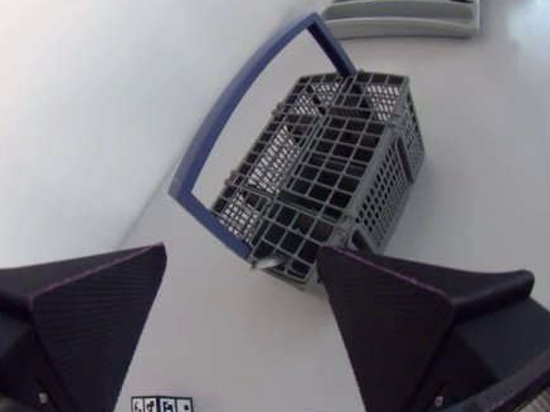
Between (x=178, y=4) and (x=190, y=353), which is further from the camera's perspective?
(x=178, y=4)

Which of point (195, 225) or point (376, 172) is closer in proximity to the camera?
point (376, 172)

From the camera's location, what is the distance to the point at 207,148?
19.0 cm

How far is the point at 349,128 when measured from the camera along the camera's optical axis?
256 millimetres

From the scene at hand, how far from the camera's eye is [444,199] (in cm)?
28.3

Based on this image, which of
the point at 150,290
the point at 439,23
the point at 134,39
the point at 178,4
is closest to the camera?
the point at 150,290

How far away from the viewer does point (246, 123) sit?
1.866 feet

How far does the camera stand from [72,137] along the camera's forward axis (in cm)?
47.9

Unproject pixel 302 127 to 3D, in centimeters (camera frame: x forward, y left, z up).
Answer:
(28.4, -2.9, 8.0)

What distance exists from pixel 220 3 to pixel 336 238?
728 mm

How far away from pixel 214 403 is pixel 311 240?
26.5 centimetres

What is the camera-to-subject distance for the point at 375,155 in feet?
0.713

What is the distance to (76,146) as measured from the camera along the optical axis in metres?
0.490

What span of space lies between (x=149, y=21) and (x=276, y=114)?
0.474 meters

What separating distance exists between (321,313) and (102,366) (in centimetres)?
27.2

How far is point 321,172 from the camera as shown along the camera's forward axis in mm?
241

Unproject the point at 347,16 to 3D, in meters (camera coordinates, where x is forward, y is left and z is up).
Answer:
(0.534, -0.181, 0.424)

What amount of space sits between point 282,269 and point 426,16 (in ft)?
1.798

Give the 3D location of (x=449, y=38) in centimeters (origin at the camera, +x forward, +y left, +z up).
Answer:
(37.0, -32.2, 28.1)

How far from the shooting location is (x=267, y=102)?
1.860 feet

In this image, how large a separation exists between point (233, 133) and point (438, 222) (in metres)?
0.438

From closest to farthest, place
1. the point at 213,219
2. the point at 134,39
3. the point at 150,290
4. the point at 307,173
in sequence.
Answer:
the point at 150,290 → the point at 213,219 → the point at 307,173 → the point at 134,39

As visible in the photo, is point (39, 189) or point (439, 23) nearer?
point (439, 23)
